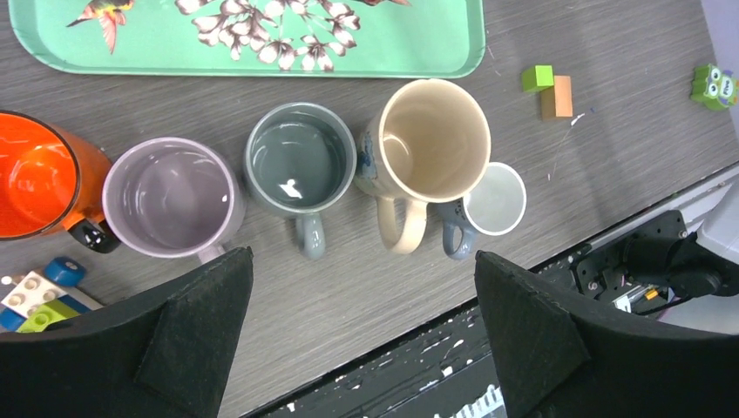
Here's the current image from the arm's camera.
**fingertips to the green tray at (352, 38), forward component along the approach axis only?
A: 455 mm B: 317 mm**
B

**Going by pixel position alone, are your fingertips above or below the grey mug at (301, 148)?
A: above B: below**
B

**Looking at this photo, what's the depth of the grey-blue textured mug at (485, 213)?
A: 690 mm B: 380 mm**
B

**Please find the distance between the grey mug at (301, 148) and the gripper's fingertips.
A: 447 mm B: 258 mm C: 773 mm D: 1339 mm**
B

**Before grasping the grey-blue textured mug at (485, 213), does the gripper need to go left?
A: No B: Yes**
A

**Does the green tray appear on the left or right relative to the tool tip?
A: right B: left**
B

